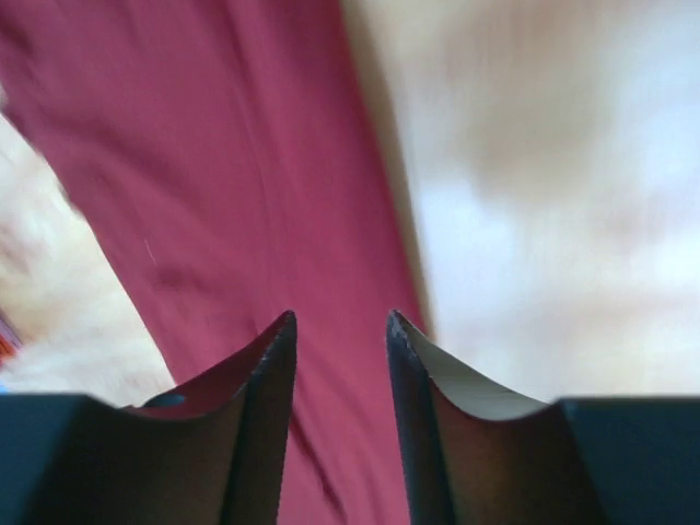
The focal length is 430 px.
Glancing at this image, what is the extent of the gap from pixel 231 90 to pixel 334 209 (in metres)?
0.072

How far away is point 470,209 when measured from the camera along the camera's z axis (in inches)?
6.98

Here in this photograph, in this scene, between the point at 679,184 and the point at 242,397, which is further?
the point at 679,184

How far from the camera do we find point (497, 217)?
0.571ft

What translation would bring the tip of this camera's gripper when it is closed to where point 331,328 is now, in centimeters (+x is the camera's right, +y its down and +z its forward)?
(-0.6, 1.8, 9.2)

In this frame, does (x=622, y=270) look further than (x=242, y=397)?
Yes

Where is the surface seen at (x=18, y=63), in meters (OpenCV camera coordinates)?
(-0.204, -0.122, 0.261)

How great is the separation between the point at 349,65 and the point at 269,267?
121 mm

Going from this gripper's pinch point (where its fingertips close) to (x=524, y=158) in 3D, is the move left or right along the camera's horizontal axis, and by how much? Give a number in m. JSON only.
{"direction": "right", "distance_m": 0.068}

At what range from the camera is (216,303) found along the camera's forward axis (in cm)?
29.1

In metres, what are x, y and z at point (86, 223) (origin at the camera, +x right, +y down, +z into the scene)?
(-0.200, -0.029, 0.324)

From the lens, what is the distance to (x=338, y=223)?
19.5 centimetres

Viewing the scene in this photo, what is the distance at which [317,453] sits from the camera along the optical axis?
13.00 inches

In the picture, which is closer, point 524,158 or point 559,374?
point 524,158

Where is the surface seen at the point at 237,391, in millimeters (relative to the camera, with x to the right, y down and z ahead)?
(-20, 24, 78)

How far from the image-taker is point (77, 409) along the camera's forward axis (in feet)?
0.109

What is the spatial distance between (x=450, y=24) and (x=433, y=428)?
13.5cm

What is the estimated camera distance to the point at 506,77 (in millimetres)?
146

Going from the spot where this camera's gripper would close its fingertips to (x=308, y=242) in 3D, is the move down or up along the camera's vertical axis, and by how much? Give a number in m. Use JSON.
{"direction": "up", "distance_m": 0.029}

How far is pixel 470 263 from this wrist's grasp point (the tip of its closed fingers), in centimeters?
7.3

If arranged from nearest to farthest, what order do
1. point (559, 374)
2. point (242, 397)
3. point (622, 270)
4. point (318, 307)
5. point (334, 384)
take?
1. point (242, 397)
2. point (622, 270)
3. point (559, 374)
4. point (318, 307)
5. point (334, 384)

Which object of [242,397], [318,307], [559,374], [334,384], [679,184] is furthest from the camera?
[334,384]

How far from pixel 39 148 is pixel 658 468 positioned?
376mm

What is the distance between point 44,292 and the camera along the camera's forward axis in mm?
438

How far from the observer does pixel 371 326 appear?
229mm

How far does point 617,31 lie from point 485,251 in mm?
90

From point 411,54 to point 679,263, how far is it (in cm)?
12.4
